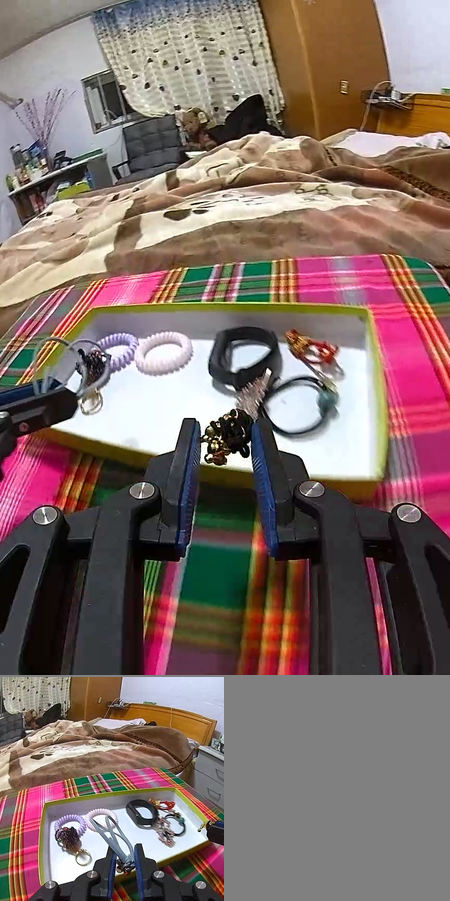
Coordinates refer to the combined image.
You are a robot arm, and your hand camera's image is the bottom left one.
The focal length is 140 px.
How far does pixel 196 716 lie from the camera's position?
0.975 meters

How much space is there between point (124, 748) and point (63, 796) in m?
0.652

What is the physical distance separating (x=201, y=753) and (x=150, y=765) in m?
0.419

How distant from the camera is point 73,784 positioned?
1.114 feet

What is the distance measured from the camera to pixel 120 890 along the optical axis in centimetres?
13.6

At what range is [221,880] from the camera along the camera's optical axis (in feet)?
0.424

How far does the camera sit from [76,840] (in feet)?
0.597

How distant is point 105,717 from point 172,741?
1.407 meters

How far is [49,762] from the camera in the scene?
1.954 feet

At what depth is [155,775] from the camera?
41.8 centimetres

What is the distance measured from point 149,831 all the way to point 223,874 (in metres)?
0.159

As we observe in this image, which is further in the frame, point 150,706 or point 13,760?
point 150,706

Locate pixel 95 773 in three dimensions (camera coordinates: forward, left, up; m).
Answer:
(0.533, 0.066, 0.061)

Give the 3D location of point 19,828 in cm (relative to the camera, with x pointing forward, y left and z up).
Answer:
(20.8, 17.7, -6.5)

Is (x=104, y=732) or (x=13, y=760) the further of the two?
(x=104, y=732)

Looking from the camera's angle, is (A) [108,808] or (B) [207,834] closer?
(B) [207,834]

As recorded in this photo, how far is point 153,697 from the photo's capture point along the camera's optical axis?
1361mm

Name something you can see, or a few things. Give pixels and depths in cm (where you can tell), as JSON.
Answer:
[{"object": "yellow-rimmed white tray", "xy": [44, 834], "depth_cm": 18.2}, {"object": "black wristband", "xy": [142, 813]}, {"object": "grey elastic hair tie", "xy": [110, 832]}, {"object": "brown blanket", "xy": [74, 754], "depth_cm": 68.6}, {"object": "purple coil band", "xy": [71, 822]}]
